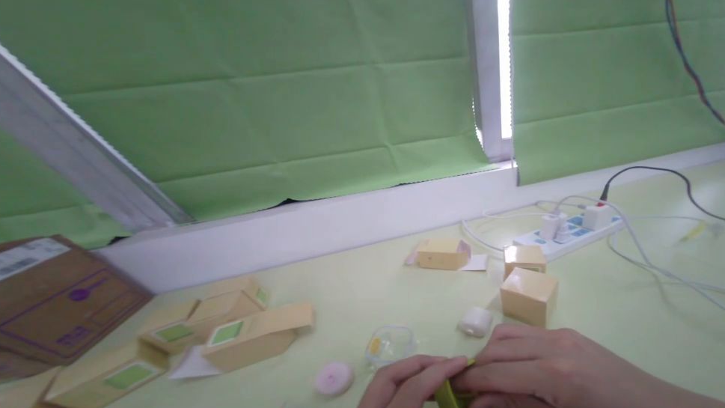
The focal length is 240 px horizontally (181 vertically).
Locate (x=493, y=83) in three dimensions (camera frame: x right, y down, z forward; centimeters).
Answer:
(28.0, -34.5, 50.7)

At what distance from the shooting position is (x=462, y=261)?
0.378 metres

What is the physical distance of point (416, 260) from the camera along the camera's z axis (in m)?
0.424

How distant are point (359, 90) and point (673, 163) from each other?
857mm

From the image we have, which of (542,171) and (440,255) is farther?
(542,171)

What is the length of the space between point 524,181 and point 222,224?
66.7 centimetres

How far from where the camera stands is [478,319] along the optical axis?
9.54 inches

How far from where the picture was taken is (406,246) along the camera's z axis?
1.666ft

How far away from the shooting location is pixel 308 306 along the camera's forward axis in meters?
0.359

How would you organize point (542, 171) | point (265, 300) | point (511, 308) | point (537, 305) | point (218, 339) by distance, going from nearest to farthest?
point (537, 305), point (511, 308), point (218, 339), point (265, 300), point (542, 171)

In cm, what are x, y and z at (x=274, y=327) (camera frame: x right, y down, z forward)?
(-10.8, 20.7, 32.7)

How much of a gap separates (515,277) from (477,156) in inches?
17.26

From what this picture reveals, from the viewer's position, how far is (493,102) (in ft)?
1.722

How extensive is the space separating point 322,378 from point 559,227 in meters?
0.409

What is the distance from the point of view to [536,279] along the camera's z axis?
22.6cm

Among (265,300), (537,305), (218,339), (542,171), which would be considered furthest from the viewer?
(542,171)

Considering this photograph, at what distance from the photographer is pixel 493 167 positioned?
0.522 m

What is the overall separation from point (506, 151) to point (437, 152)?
0.177 m

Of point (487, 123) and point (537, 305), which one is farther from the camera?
point (487, 123)

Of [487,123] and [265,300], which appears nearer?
[265,300]

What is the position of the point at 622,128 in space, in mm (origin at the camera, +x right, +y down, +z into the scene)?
(635, -258, 489)

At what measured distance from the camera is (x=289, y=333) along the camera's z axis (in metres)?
0.333

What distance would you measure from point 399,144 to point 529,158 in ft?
1.008
